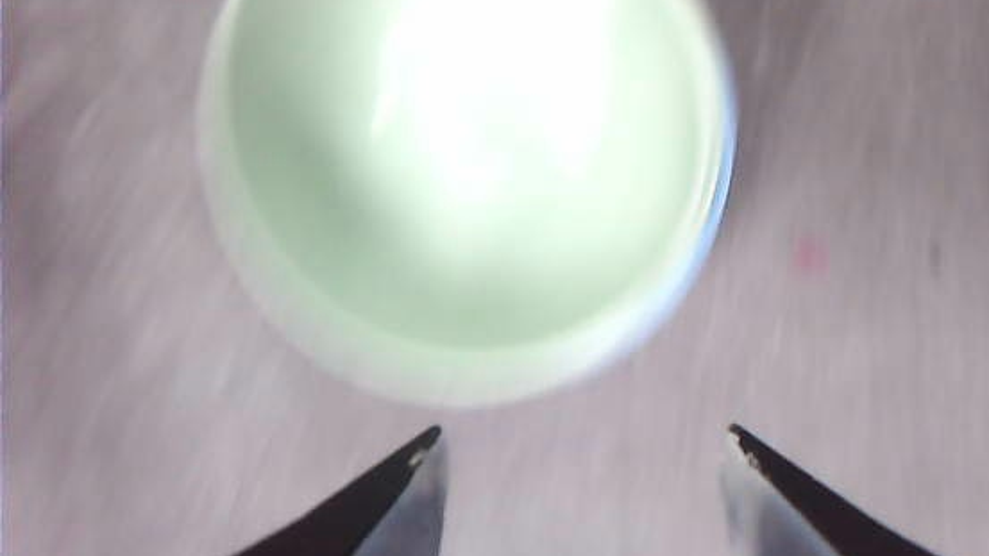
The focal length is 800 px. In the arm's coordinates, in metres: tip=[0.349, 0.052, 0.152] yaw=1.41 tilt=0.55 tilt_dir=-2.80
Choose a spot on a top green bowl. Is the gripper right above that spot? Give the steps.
Top green bowl: at (469, 126)
Where the gripper would land: (703, 414)
Offset right in the picture ≈ -0.081 m
Offset up in the picture ≈ 0.100 m
Picture right, in the arm's axes = (cos(yaw), sin(yaw)) = (cos(1.41), sin(1.41)) = (0.160, 0.987)
Picture up, in the arm's axes = (-sin(yaw), cos(yaw)) = (-0.987, 0.160)
Move = offset right · picture right + offset up · picture up = -0.081 · (0.160, 0.987) + 0.100 · (-0.987, 0.160) = (-0.112, -0.064) m
Target = tip + move = (0.349, 0.052) + (-0.112, -0.064) = (0.237, -0.012) m
Length of the move = √((-0.112)² + (-0.064)²) = 0.129 m
Lined up (within 0.02 m)? 0.129 ≥ 0.02, so no
